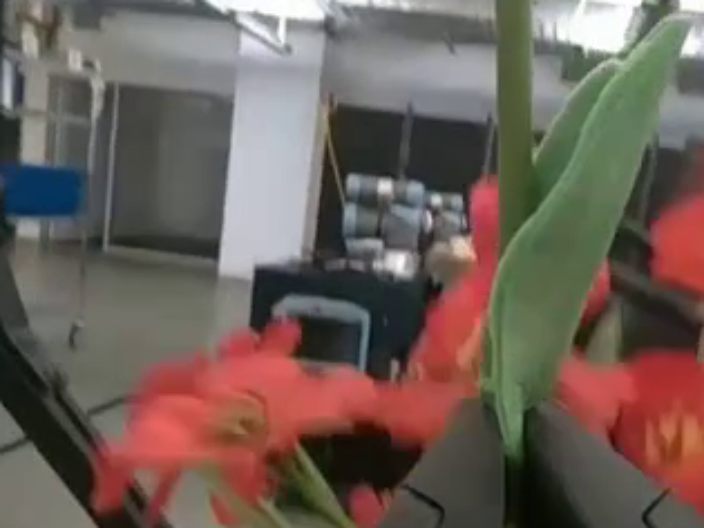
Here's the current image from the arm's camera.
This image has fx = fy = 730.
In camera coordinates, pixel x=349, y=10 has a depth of 15.9 feet.
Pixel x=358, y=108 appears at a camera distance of 15.3 feet.
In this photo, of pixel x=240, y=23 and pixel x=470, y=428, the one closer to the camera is pixel x=470, y=428.
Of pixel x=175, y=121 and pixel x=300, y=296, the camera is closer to pixel x=300, y=296.
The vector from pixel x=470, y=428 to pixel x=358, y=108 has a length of 15.4 feet.
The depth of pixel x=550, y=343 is 0.3 feet.
